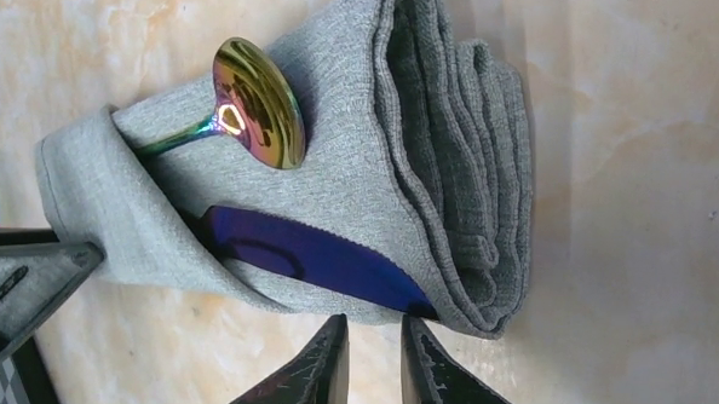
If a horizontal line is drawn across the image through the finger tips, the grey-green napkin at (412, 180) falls above it.
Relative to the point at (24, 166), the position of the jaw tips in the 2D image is lower.
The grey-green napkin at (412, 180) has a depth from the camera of 12.5 centimeters.
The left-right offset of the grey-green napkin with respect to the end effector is 1.0 centimeters to the right.
